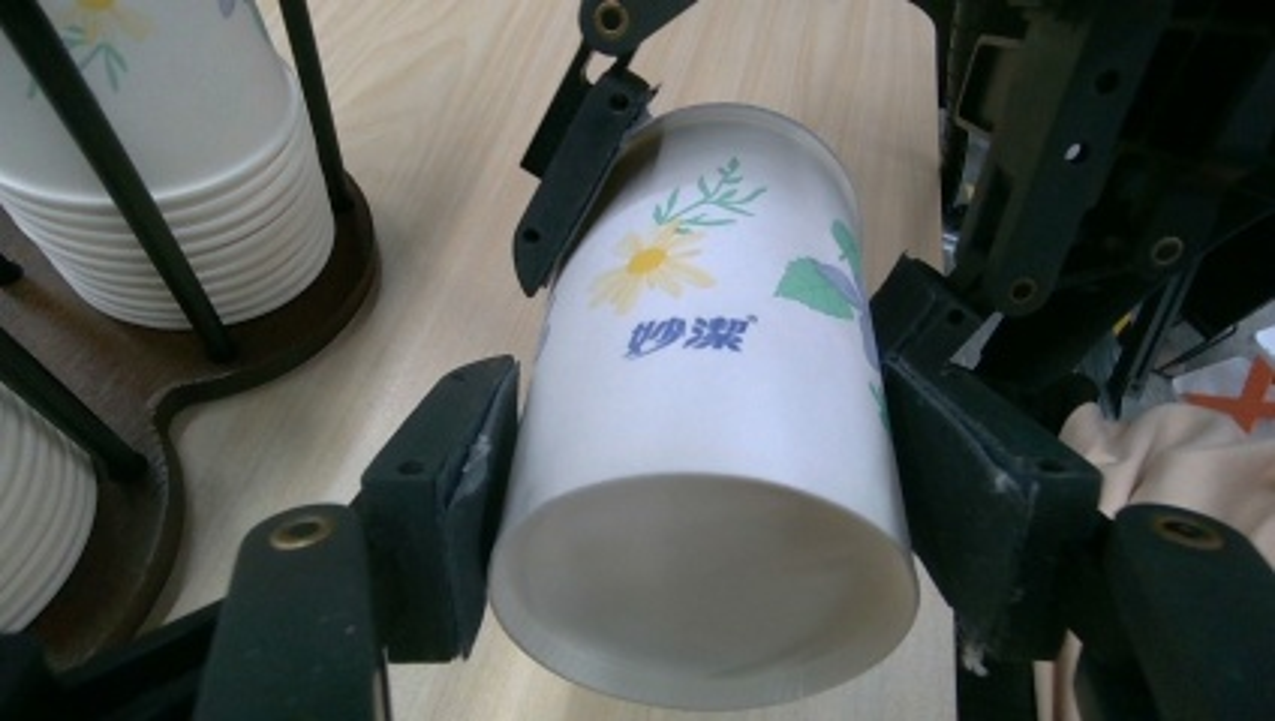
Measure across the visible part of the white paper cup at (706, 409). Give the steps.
Real span: about 4.3 cm
Endpoints: (521, 439), (880, 382)
Span in pixels = sqrt((880 - 521)^2 + (439 - 382)^2) = 363 px
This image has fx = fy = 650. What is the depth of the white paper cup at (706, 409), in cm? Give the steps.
Depth = focal length * real span / span in pixels = 650 * 4.3 / 363 = 7.7 cm
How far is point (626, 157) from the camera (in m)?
0.104
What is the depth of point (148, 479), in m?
0.162
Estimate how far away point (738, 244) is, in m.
0.082
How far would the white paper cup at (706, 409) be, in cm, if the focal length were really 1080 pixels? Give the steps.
Depth = focal length * real span / span in pixels = 1080 * 4.3 / 363 = 12.8 cm
